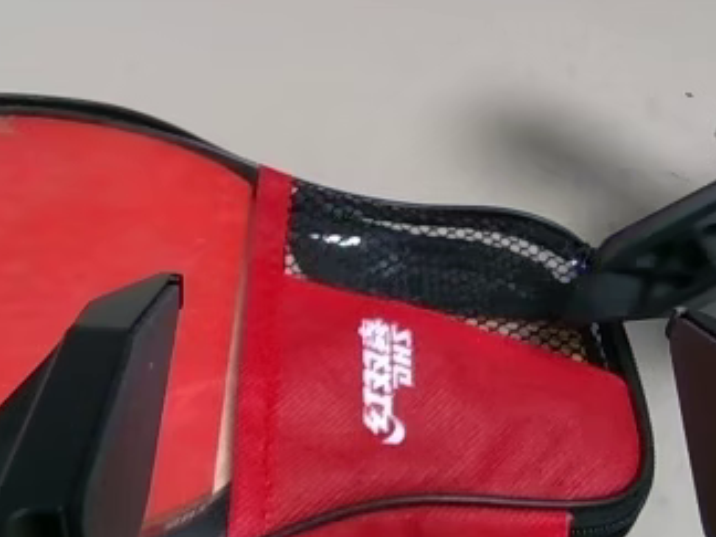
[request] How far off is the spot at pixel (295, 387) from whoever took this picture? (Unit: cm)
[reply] 24 cm
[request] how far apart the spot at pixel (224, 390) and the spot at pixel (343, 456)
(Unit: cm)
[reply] 4 cm
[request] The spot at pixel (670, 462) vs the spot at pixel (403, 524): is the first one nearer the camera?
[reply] no
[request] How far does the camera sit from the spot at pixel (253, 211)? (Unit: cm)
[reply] 29 cm
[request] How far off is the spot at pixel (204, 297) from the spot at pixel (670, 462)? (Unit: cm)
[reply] 15 cm
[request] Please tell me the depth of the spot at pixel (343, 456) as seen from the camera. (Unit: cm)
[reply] 23 cm
